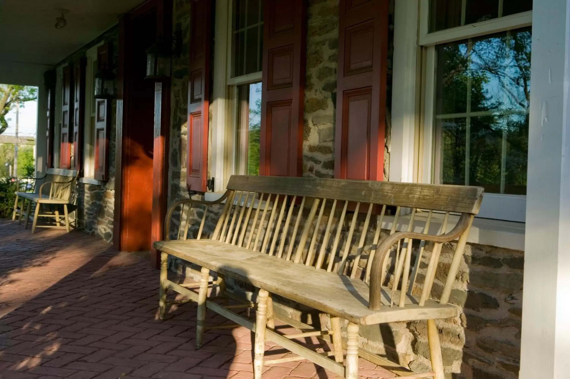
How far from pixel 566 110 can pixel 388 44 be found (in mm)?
1314

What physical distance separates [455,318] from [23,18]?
719cm

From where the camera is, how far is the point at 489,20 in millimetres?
2912

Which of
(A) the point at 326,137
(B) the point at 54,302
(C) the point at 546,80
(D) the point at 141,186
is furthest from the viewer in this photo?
(D) the point at 141,186

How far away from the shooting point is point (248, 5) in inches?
197

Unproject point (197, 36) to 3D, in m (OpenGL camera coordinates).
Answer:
(-0.84, 1.48, -5.55)

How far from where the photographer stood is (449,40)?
123 inches

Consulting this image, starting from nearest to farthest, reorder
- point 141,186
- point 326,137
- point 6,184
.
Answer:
point 326,137
point 141,186
point 6,184

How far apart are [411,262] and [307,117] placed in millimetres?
1415

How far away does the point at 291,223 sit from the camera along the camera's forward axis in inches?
165

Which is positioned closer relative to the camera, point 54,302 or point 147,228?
point 54,302

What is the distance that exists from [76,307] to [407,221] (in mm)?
2768

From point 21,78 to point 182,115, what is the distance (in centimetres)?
682

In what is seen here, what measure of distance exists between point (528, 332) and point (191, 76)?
13.8 feet

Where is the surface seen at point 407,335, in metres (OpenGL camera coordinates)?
(0.68, -0.81, -3.17)

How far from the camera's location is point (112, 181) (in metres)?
7.85

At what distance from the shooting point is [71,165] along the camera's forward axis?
32.6 feet

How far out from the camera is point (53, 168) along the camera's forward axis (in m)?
11.0

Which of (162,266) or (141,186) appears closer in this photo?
(162,266)

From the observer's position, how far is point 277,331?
3592mm

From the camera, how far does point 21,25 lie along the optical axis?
320 inches

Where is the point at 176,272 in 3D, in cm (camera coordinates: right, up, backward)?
(-114, -88, -605)
